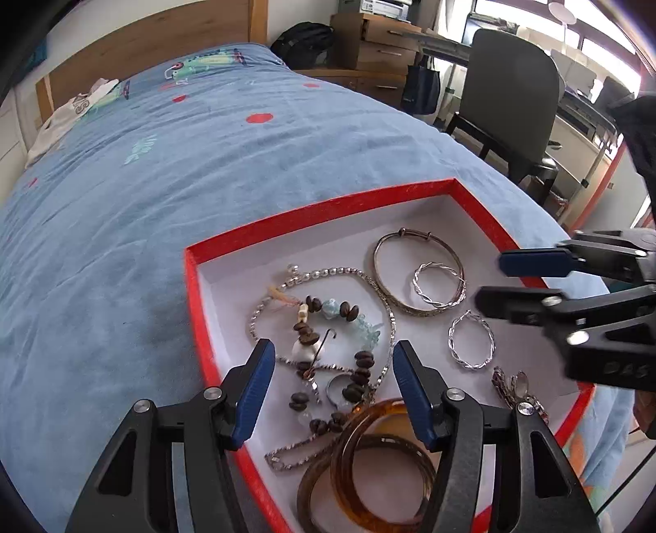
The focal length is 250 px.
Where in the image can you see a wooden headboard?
[144, 45]

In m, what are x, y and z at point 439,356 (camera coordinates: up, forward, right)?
(-0.047, 0.140, 0.065)

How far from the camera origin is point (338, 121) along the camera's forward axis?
31.3cm

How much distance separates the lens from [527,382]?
128 mm

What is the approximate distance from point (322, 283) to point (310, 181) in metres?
0.112

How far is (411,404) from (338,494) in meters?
0.053

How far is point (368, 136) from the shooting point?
0.935 feet

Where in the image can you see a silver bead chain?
(328,273)

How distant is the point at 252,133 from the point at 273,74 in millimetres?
579

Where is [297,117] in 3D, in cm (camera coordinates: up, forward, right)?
(24.2, 32.0, -5.4)

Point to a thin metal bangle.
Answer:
(418, 246)

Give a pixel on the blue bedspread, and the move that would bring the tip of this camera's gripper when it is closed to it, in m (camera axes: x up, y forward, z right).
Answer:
(164, 185), offset (0.134, 0.078, -0.177)

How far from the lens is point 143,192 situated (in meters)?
0.201

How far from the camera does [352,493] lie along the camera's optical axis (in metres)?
0.078

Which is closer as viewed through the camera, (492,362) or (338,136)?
(492,362)

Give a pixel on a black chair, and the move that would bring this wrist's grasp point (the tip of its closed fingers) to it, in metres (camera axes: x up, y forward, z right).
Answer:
(513,99), offset (0.648, 0.393, 0.613)

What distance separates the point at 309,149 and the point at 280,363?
8.92 inches

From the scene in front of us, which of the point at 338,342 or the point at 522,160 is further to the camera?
the point at 522,160

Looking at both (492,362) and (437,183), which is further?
(437,183)

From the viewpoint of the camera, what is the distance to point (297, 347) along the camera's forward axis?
0.133 m

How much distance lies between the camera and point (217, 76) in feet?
2.012

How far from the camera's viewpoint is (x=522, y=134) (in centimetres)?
58.1
